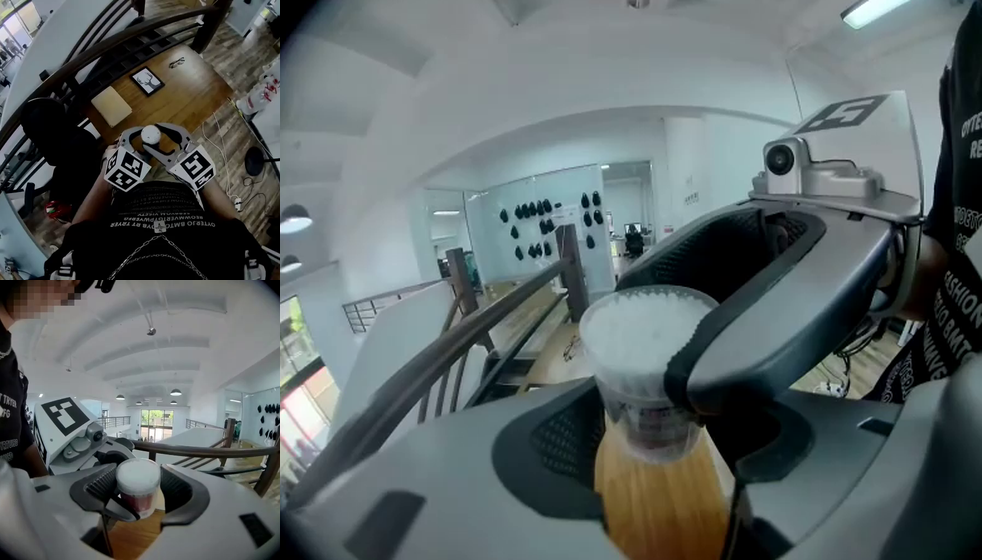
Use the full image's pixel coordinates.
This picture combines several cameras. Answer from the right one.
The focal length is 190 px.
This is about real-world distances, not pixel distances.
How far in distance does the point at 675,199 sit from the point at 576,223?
1.758m

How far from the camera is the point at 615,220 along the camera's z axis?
252.17 inches

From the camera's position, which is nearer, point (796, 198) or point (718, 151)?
point (796, 198)

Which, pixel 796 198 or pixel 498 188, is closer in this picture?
pixel 796 198

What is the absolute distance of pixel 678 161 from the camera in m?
2.233

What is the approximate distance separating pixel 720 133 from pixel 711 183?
45.0cm

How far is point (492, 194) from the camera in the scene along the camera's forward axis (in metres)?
3.145

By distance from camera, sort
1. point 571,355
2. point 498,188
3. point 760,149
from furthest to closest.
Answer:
point 498,188
point 760,149
point 571,355

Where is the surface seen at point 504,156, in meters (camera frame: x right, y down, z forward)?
(-2.383, -2.280, 2.907)

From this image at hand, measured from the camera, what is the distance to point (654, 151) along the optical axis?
2918 millimetres

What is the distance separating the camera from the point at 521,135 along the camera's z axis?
1.337 m

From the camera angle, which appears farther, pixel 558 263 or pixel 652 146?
pixel 652 146

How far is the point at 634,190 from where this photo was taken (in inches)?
240.48

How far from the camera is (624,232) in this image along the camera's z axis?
6.489 meters

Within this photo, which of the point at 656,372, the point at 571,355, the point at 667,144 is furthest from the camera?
the point at 667,144

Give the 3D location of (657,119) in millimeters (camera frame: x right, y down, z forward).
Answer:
(393, -2783, 2728)

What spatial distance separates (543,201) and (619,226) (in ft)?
11.460

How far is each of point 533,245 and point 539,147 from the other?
1796 mm

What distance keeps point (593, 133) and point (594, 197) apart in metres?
1.144

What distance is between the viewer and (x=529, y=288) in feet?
2.923

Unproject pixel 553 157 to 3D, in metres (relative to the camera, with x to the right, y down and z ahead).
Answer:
(-1.389, -2.146, 2.969)

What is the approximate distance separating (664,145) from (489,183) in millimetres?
3306

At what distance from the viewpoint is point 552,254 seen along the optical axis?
3490 millimetres
